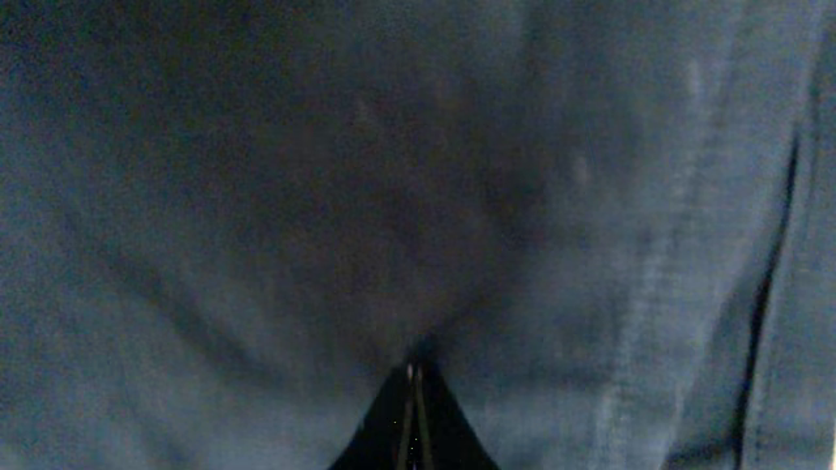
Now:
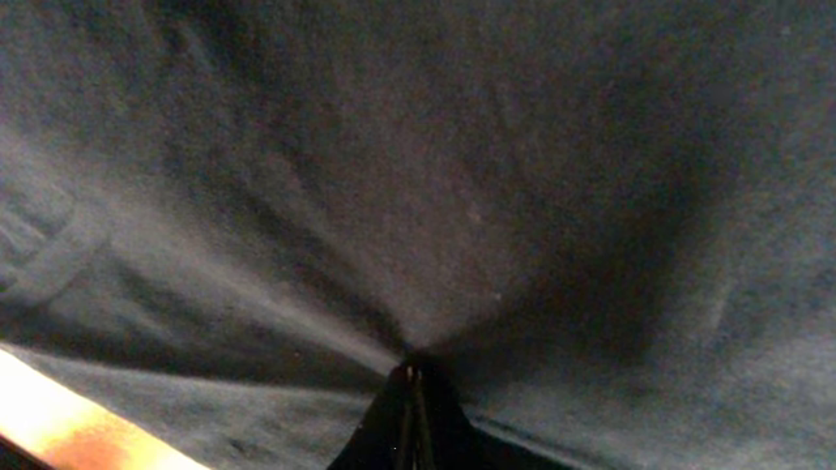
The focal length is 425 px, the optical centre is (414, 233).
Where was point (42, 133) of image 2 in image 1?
out of view
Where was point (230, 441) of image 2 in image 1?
out of view
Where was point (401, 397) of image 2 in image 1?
on the gripper
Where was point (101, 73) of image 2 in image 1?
out of view
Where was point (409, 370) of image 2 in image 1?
on the gripper
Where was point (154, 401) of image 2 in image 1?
out of view
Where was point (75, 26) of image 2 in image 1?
out of view
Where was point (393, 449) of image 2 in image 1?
on the gripper
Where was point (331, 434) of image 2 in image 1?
out of view
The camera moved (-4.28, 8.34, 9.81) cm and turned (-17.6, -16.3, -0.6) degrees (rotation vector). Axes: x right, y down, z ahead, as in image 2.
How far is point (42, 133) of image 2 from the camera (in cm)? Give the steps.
In image 1: out of view, so can't triangulate
Depth ≈ 11.5 cm
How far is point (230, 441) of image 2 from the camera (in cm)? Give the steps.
In image 1: out of view, so can't triangulate
Depth ≈ 16.1 cm
